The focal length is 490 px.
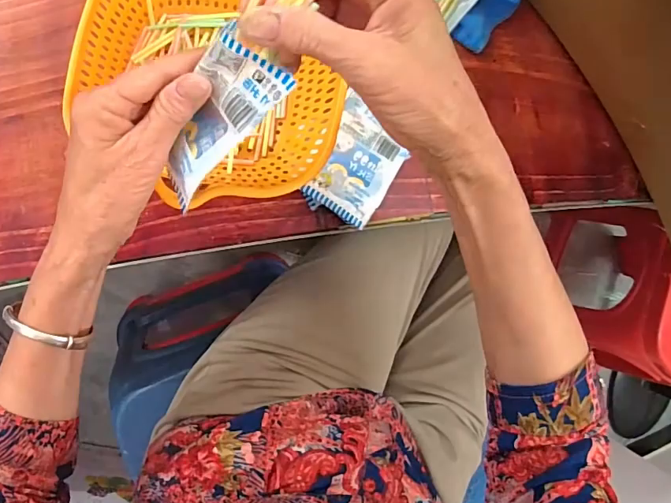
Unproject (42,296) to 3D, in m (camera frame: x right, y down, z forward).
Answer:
(-0.166, 0.023, 0.242)

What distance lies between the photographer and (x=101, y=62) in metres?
0.323

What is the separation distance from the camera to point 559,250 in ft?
3.384

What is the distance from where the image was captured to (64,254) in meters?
0.237

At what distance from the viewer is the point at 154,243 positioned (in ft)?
1.256

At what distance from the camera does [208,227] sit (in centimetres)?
39.6

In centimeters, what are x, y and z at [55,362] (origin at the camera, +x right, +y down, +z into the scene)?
(-16.9, 6.6, 25.7)

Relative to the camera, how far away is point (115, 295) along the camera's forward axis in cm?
97.3

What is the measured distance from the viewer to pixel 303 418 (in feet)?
1.336

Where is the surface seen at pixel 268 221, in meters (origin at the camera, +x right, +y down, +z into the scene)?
(-0.055, -0.025, 0.406)

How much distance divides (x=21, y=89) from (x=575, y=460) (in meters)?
0.513

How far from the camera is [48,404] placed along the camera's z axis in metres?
0.261

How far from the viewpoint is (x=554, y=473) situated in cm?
26.8
